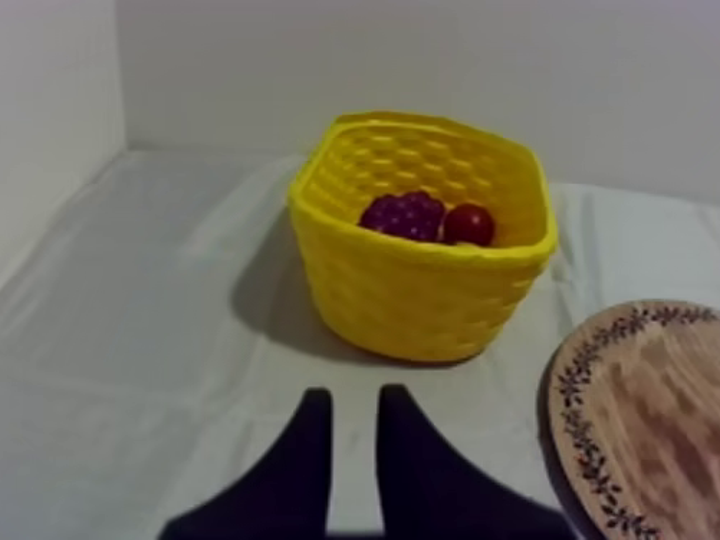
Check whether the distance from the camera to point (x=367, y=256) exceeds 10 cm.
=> Yes.
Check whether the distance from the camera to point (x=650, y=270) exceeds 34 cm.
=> Yes.
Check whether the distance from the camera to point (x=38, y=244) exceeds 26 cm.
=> Yes.
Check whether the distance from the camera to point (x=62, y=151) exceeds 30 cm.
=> Yes.
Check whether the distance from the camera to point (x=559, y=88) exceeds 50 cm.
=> Yes.
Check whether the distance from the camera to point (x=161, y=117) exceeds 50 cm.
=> Yes.
